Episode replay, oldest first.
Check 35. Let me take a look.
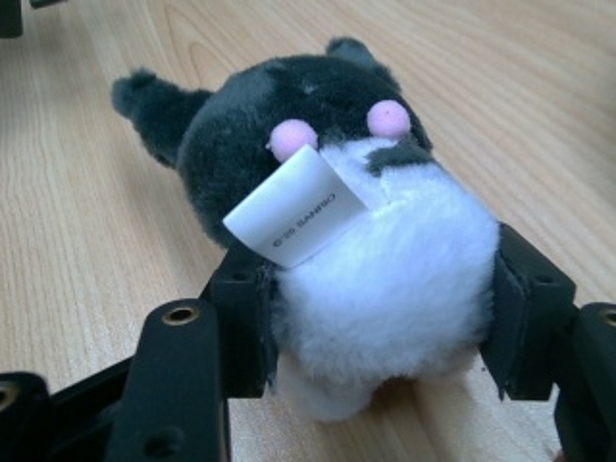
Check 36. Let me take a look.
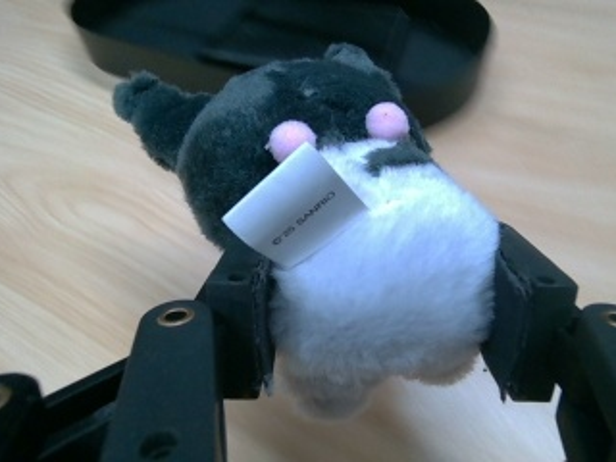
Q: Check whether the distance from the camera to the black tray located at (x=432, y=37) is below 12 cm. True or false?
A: false
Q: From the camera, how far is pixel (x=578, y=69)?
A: 25.4 cm
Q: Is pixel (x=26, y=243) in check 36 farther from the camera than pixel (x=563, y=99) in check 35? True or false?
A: true
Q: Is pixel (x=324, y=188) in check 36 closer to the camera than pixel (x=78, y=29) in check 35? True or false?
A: true
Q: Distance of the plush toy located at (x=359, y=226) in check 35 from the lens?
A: 7.0 cm
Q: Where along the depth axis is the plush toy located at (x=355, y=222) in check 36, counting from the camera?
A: 7.1 cm
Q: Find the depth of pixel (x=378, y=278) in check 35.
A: 6.8 cm
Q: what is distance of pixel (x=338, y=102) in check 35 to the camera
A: 8.5 cm
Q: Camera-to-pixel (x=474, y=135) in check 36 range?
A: 21.9 cm
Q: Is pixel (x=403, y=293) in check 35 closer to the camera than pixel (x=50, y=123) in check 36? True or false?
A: true
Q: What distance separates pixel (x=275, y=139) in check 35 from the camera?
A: 7.9 cm
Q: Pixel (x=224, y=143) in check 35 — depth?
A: 8.3 cm
